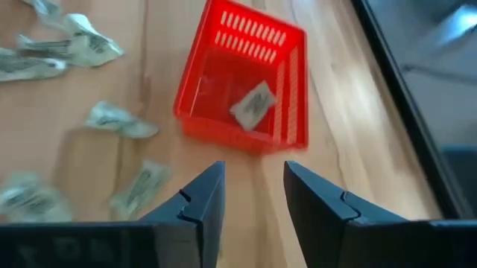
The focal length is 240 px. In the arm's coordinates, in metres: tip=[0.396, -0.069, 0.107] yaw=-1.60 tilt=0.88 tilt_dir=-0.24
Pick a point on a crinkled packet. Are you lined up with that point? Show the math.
Crinkled packet: pixel (130, 201)
Where the gripper would land if lowered vertically: (214, 216)
Gap right in the image ≈ -0.070 m
Gap up in the image ≈ 0.007 m
Image right, in the arm's axes = (cos(yaw), sin(yaw)) = (cos(-1.60), sin(-1.60)) = (-0.029, -1.000)
Image up, in the arm's axes = (-sin(yaw), cos(yaw)) = (1.000, -0.029)
Move = gap right × image right + gap up × image up = -0.070 × (-0.029, -1.000) + 0.007 × (1.000, -0.029) = (0.009, 0.070) m
Goal = tip + move = (0.396, -0.069) + (0.009, 0.070) = (0.405, 0.001) m
Distance to move = √(0.009² + 0.070²) = 0.071 m
Lined up (within 0.02 m)? 0.071 ≥ 0.02, so no
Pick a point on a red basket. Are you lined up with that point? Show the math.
Red basket: pixel (249, 49)
Where the gripper would land if lowered vertically: (214, 216)
Gap right in the image ≈ 0.028 m
Gap up in the image ≈ 0.191 m
Image right, in the arm's axes = (cos(yaw), sin(yaw)) = (cos(-1.60), sin(-1.60)) = (-0.029, -1.000)
Image up, in the arm's axes = (-sin(yaw), cos(yaw)) = (1.000, -0.029)
Move = gap right × image right + gap up × image up = 0.028 × (-0.029, -1.000) + 0.191 × (1.000, -0.029) = (0.190, -0.034) m
Goal = tip + move = (0.396, -0.069) + (0.190, -0.034) = (0.586, -0.103) m
Distance to move = √(0.190² + (-0.034)²) = 0.193 m
Lined up (within 0.02 m)? 0.193 ≥ 0.02, so no
